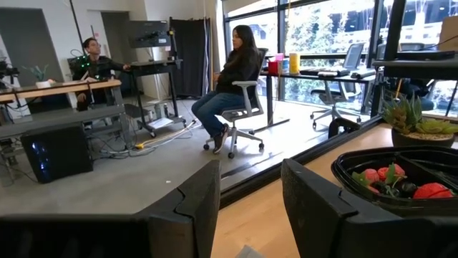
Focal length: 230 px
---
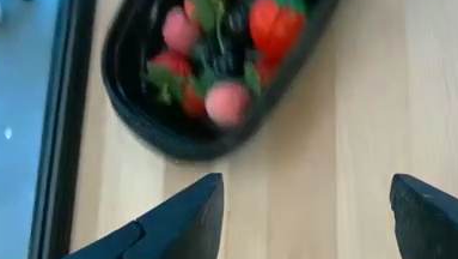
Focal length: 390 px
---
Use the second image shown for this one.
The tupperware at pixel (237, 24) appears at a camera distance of 0.28 m.
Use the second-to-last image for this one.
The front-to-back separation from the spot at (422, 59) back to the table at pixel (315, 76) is 1.20 m.
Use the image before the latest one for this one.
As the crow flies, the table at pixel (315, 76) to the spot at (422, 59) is 1.22 m.
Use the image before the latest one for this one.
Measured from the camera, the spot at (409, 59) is 0.96 m away.
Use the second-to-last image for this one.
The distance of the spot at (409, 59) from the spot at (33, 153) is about 2.95 m.
